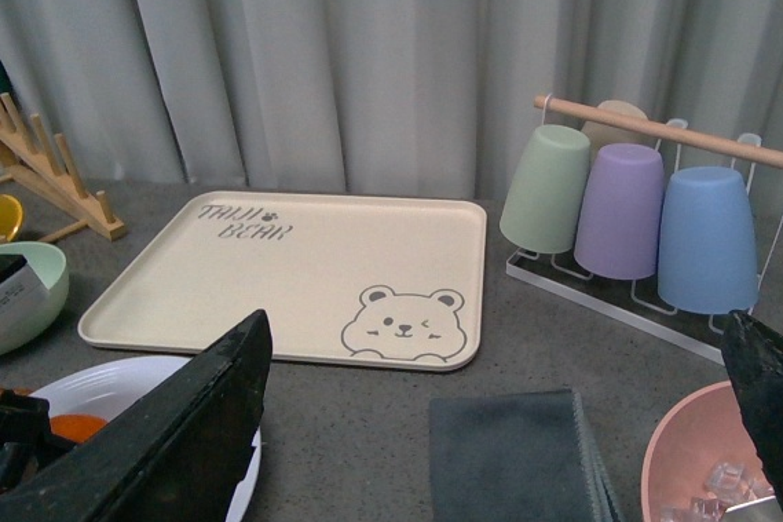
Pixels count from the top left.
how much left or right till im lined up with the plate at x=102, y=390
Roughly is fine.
left 274 mm
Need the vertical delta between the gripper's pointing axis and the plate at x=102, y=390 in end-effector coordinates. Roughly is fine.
down 271 mm
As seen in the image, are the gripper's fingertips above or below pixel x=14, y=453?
above
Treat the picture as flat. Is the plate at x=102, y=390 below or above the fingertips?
below
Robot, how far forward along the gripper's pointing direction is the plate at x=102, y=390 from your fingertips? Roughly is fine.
217 mm
